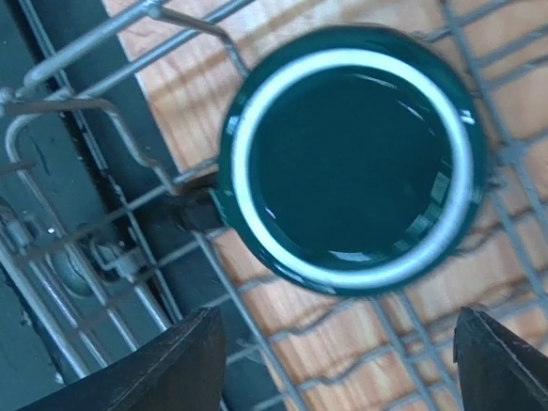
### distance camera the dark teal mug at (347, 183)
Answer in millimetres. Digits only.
179

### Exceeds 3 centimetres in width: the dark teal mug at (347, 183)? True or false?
True.

